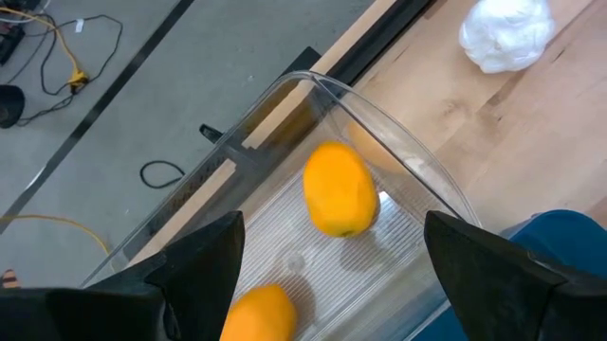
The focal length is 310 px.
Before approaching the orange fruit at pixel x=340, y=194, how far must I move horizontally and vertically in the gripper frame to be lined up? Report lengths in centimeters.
right by 1.3; down by 3.3
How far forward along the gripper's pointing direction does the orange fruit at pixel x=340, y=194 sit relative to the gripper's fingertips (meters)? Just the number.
0.103
